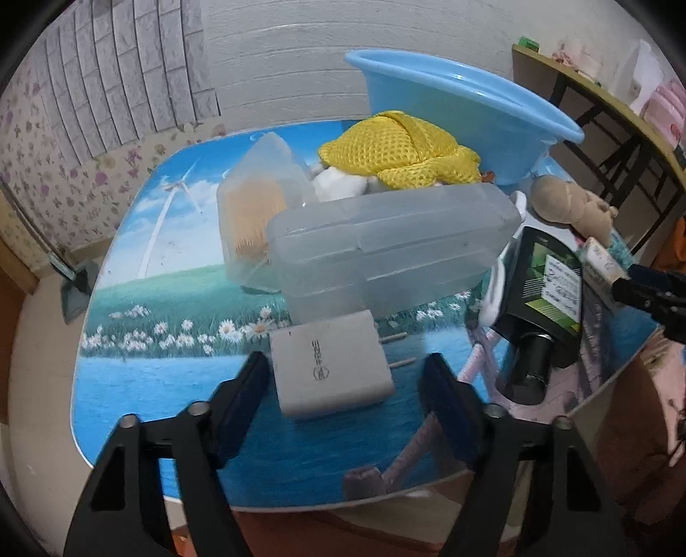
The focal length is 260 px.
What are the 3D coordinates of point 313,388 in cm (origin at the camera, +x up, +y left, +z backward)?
(-3.8, 1.2, -9.2)

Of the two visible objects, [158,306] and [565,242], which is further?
[565,242]

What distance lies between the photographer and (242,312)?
13.7cm

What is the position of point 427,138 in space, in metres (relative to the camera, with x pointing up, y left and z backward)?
(0.081, -0.045, -0.122)

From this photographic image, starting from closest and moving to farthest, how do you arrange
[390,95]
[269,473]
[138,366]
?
1. [269,473]
2. [138,366]
3. [390,95]

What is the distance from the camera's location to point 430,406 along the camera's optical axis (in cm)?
11.1

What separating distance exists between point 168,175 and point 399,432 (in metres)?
0.315

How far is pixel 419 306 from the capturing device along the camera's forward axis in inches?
5.54

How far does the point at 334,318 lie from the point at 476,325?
0.083m

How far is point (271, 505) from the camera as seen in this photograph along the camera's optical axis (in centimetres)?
8.4

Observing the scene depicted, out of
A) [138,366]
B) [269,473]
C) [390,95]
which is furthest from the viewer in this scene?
[390,95]

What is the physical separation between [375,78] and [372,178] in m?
0.117

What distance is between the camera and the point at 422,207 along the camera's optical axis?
98 mm

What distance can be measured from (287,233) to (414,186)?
66 millimetres

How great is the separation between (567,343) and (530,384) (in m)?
0.037

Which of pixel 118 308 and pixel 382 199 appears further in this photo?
pixel 118 308

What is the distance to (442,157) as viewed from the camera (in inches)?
4.83

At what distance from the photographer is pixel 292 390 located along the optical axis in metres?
0.092

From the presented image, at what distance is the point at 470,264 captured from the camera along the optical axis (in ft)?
0.379

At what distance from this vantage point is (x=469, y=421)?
0.066 meters

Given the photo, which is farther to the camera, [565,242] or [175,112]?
[175,112]

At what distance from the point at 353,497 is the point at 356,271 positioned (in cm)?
9.8

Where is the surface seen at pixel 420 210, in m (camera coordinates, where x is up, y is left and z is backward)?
(0.030, -0.030, -0.097)
